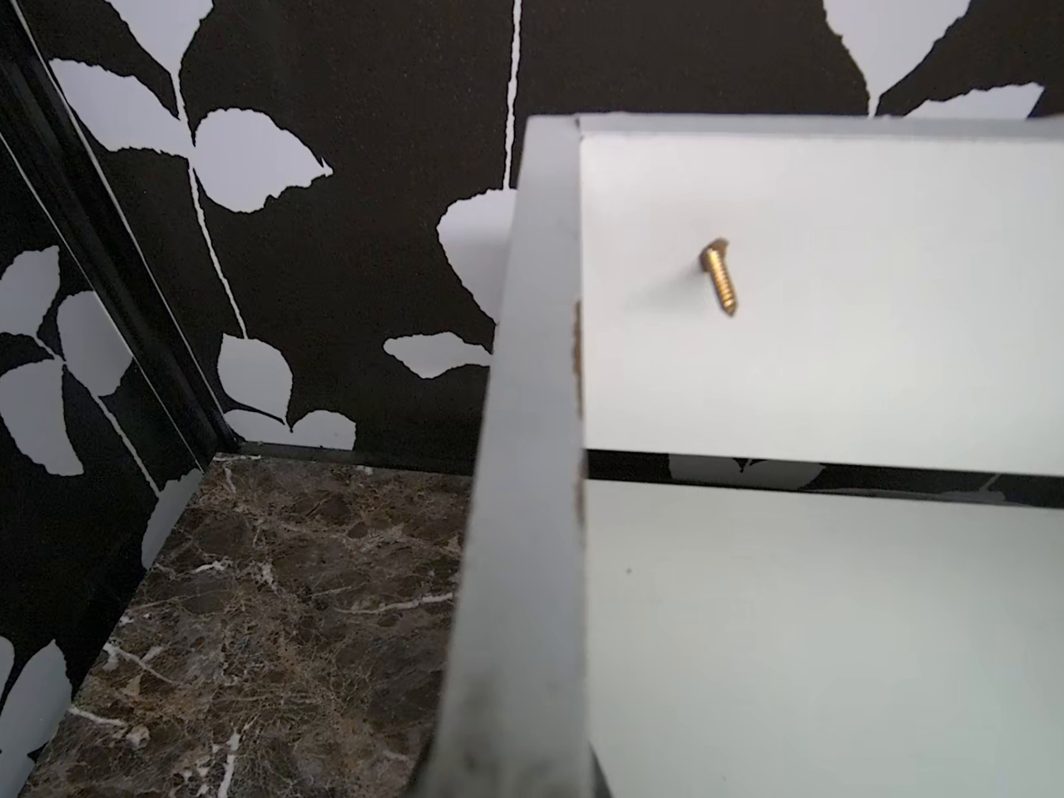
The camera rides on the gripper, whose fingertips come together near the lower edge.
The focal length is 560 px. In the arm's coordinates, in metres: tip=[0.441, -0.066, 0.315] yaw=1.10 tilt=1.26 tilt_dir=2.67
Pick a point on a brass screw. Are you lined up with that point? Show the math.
Brass screw: pixel (713, 259)
Going straight down, the gripper lands at: (503, 760)
Offset right in the picture ≈ 0.046 m
Offset up in the picture ≈ 0.077 m
Picture right, in the arm's axes = (cos(yaw), sin(yaw)) = (cos(1.10), sin(1.10)) = (0.454, 0.891)
Picture up, in the arm's axes = (-sin(yaw), cos(yaw)) = (-0.891, 0.454)
Move = offset right · picture right + offset up · picture up = 0.046 · (0.454, 0.891) + 0.077 · (-0.891, 0.454) = (-0.048, 0.076) m
Target = tip + move = (0.441, -0.066) + (-0.048, 0.076) = (0.393, 0.010) m
Distance to move = √((-0.048)² + 0.076²) = 0.090 m
Lined up (within 0.02 m)? 0.090 ≥ 0.02, so no
